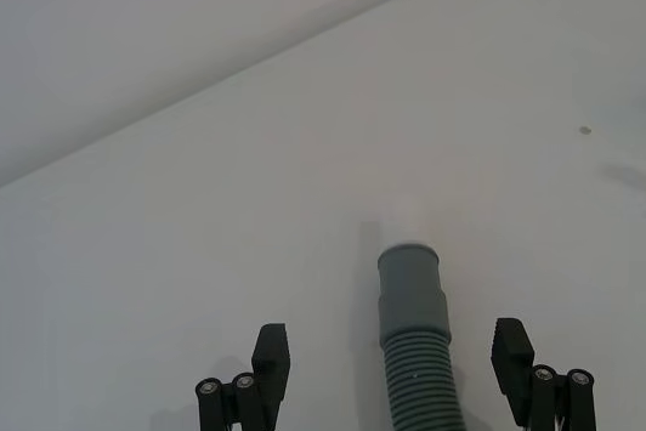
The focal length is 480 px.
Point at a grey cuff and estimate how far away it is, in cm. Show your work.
Position in the image: (413, 279)
Opposite edges: (378, 295), (443, 291)
Size in the image = √((443 - 378)² + (295 - 291)²) = 65 px
Real size ≈ 2.5 cm
Distance = focal length × real size / size in the image = 480 × 2.5 / 65 = 18.5 cm
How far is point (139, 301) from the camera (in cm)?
21.8
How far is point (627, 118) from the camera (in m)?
0.265
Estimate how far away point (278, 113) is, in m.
0.288
